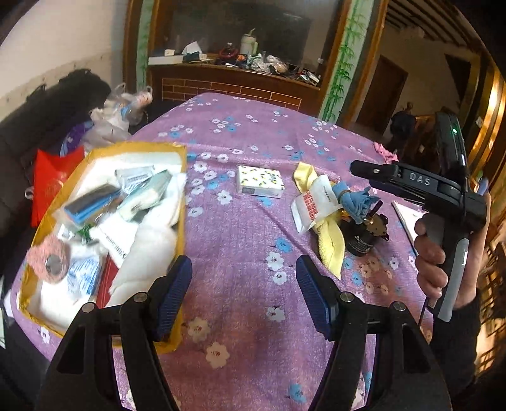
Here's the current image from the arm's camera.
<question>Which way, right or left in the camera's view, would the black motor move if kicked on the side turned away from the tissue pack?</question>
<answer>left</answer>
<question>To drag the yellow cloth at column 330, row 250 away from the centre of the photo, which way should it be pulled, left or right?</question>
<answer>right</answer>
